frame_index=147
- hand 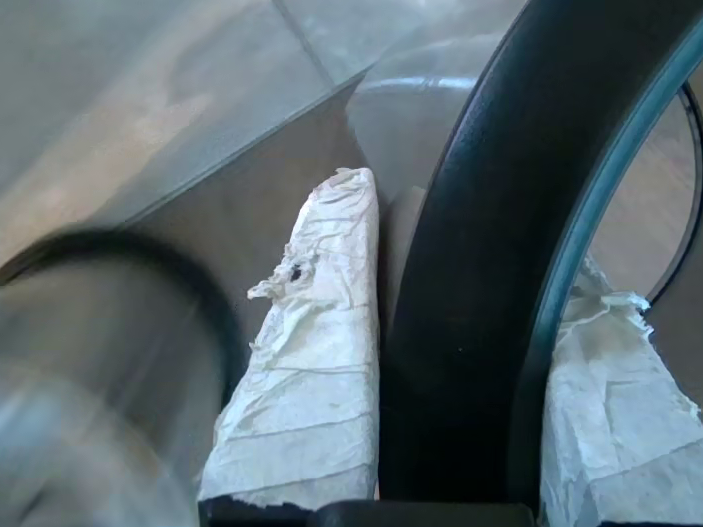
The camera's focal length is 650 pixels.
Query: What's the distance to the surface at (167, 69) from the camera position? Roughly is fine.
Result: about 23 in
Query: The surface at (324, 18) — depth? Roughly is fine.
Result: about 24 in
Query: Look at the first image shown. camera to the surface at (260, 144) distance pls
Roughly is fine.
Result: about 23 in
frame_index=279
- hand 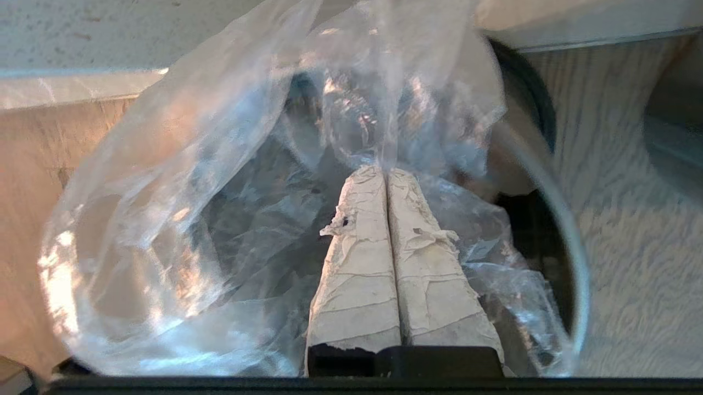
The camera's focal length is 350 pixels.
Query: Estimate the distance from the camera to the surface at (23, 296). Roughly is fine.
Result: about 42 in
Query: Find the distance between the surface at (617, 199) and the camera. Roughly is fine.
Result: about 16 in
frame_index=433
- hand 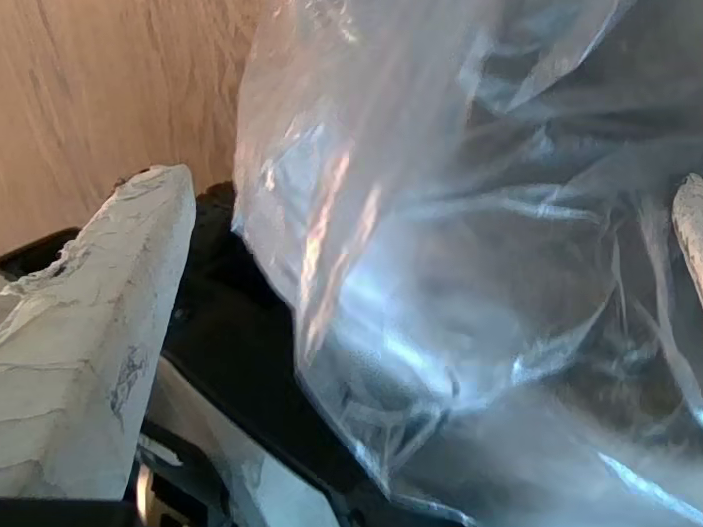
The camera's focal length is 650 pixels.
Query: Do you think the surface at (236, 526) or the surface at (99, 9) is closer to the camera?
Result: the surface at (236, 526)
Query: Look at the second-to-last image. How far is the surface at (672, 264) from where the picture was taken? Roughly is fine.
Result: about 16 in
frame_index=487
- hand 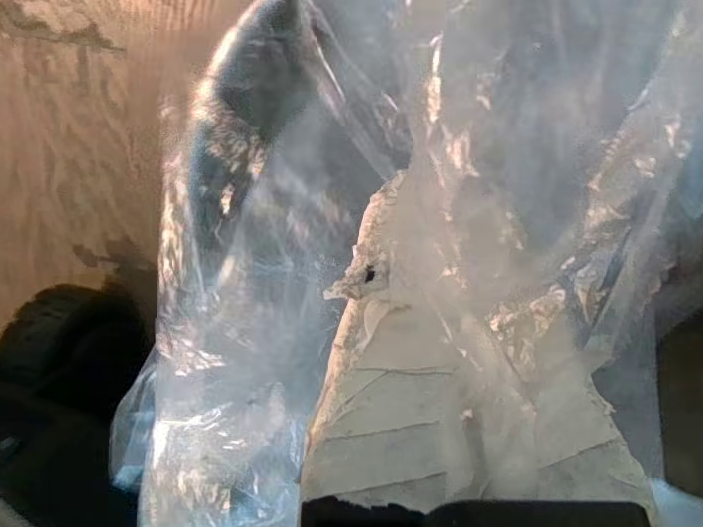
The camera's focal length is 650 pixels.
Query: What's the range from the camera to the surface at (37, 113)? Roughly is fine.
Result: about 24 in
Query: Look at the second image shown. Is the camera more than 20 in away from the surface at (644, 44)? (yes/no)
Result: no
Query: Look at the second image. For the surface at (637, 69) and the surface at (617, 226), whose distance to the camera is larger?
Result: the surface at (617, 226)
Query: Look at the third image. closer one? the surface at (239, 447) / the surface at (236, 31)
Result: the surface at (239, 447)
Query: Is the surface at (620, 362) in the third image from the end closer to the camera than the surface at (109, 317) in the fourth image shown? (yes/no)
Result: yes
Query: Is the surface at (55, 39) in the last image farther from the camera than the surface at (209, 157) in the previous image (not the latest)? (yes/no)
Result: no
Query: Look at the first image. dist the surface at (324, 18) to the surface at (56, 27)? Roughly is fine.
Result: about 9 in
